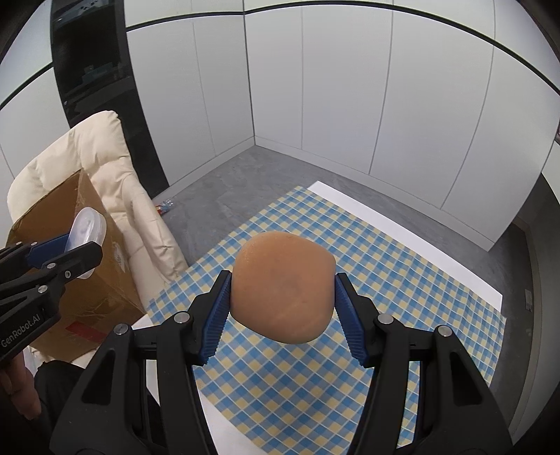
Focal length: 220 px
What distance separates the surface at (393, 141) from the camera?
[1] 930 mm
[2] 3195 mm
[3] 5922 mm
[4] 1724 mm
1
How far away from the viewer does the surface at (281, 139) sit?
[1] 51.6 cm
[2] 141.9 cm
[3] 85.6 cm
2
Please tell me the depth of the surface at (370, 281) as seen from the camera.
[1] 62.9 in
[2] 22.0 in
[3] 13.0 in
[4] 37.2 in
3
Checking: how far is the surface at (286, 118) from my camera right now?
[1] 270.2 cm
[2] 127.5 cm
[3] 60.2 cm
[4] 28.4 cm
2
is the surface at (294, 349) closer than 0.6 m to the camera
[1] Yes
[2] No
1
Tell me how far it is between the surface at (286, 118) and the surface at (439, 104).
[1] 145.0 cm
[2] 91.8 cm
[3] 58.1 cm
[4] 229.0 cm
2
